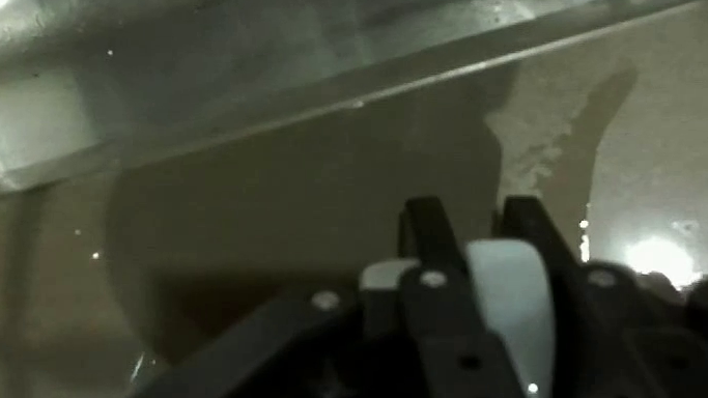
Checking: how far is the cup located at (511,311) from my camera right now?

13.0 cm

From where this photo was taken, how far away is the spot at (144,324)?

19.7 cm

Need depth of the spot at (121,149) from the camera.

18.5 cm

